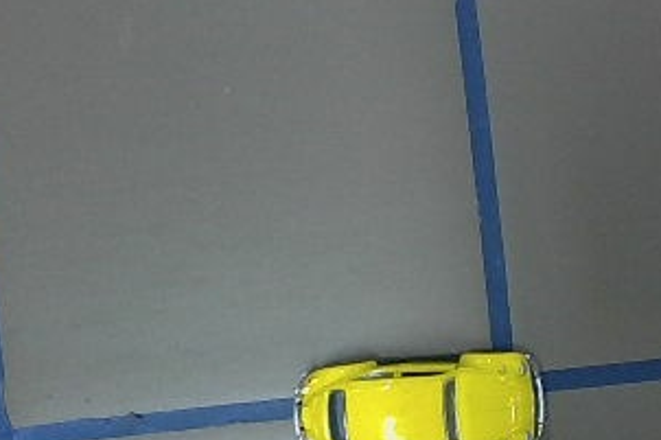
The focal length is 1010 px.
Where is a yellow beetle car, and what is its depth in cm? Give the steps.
Location: (366, 412)
Edge pixels: (294, 417), (541, 402)
Apparent size = √((541 - 294)² + (417 - 402)²) = 247 px
Actual size ≈ 11.1 cm
Depth = focal length × actual size / apparent size = 1010 × 11.1 / 247 = 45.4 cm
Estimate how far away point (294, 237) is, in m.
0.47
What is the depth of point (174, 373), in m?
0.47
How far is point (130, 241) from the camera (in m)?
0.47
